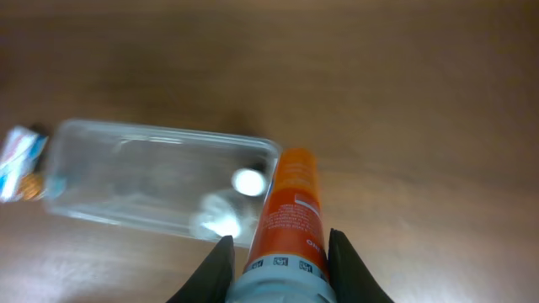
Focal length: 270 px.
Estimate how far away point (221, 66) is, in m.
0.464
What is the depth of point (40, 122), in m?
0.508
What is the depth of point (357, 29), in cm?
43.4
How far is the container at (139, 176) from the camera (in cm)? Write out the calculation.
Actual size ≈ 17.2 cm
Opposite edges: (150, 229), (168, 128)
Apparent size = √((168 − 150)² + (229 − 128)²) = 103 px
Depth = focal length × actual size ÷ apparent size = 270 × 17.2 ÷ 103 = 45.1 cm
